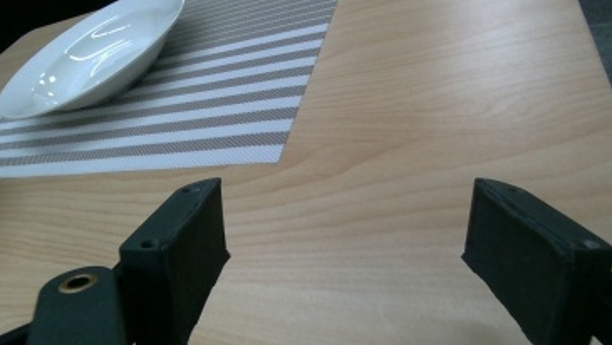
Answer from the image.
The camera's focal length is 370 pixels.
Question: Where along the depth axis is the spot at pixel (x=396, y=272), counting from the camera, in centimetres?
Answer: 15.1

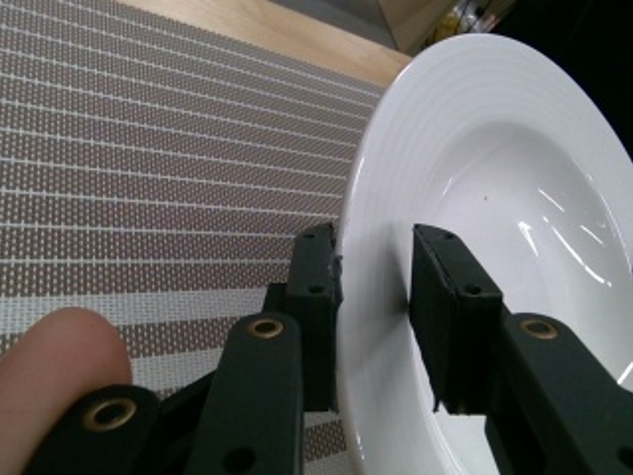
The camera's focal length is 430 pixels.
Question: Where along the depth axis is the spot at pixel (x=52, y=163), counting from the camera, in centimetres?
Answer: 16.0

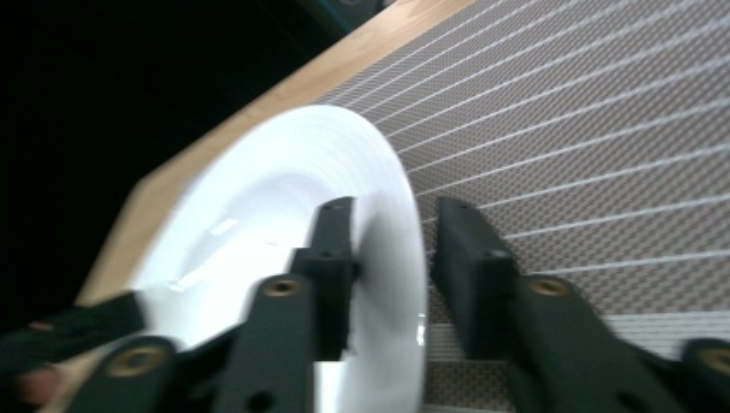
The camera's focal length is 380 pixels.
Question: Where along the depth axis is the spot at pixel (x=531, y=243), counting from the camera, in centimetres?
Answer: 11.0

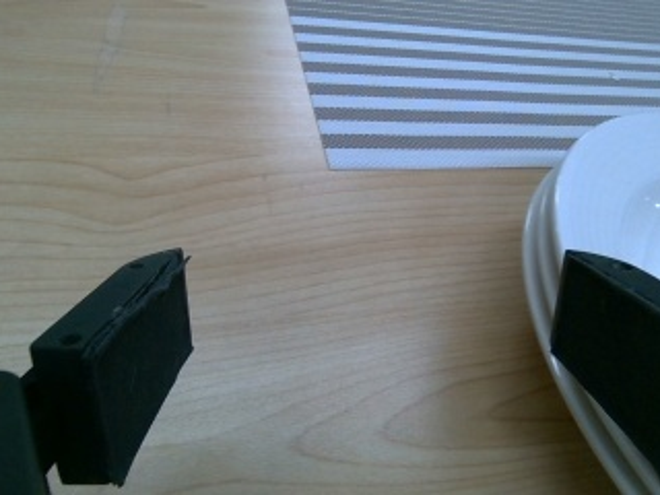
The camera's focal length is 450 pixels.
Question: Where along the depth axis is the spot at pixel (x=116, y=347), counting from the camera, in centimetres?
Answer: 6.6

